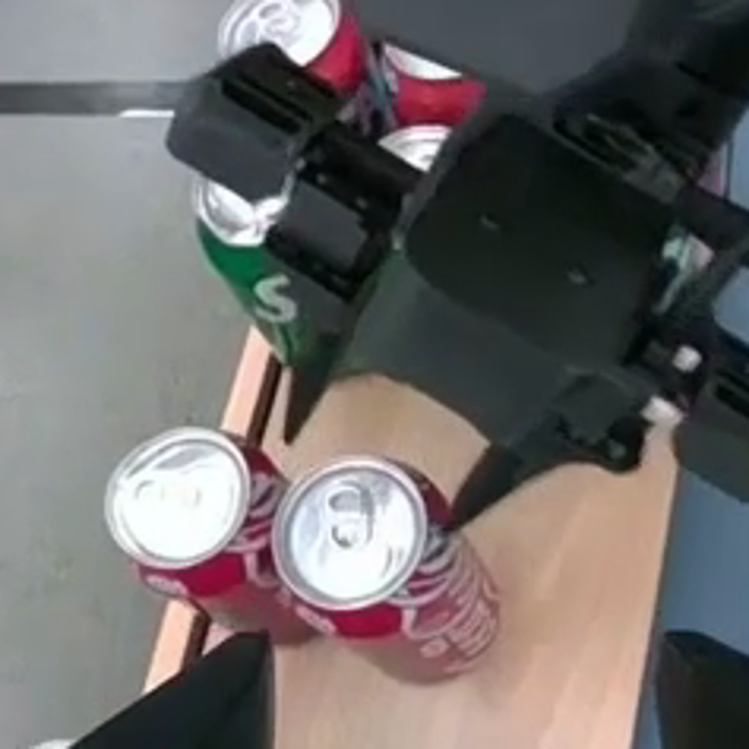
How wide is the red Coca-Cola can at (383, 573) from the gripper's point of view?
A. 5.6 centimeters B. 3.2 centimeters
A
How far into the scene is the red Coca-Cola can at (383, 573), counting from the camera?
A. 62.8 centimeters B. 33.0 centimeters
B
